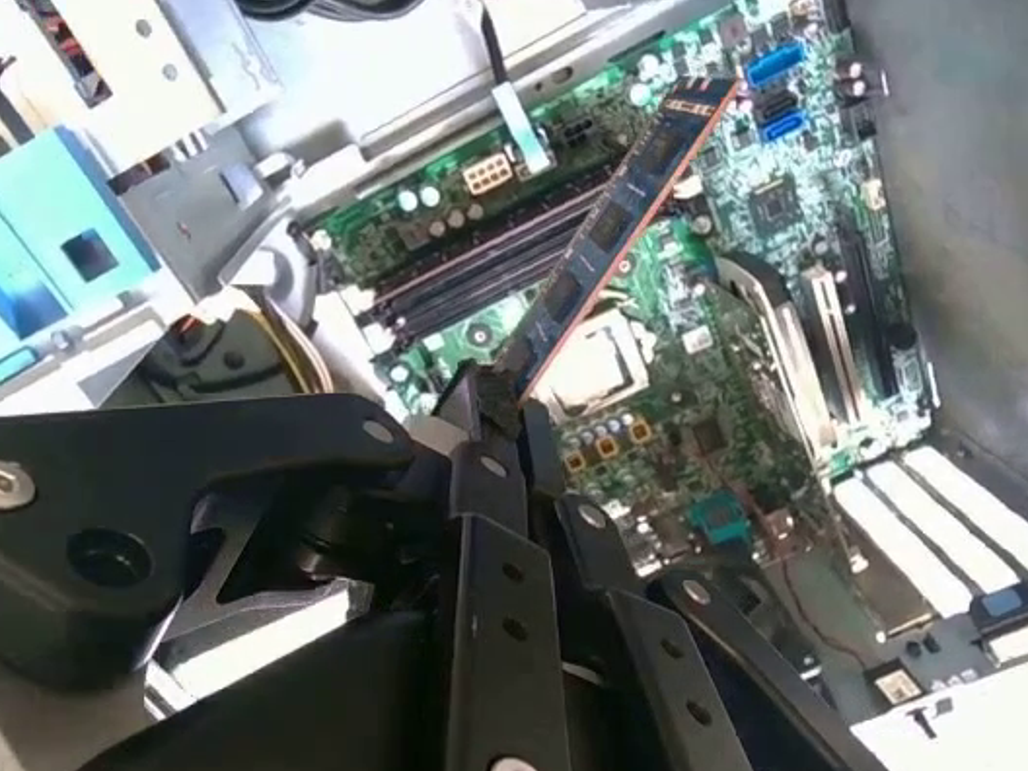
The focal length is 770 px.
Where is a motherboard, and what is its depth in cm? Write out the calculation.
Position in the image: (746, 363)
Opposite edges: (566, 92), (795, 550)
Span in the image = √((795 − 566)² + (550 − 92)²) = 512 px
Actual span ≈ 25.0 cm
Distance from the camera = focal length × actual span ÷ span in the image = 770 × 25.0 ÷ 512 = 37.6 cm
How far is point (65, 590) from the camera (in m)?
0.064
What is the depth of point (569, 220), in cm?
34.0
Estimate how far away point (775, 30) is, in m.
0.314
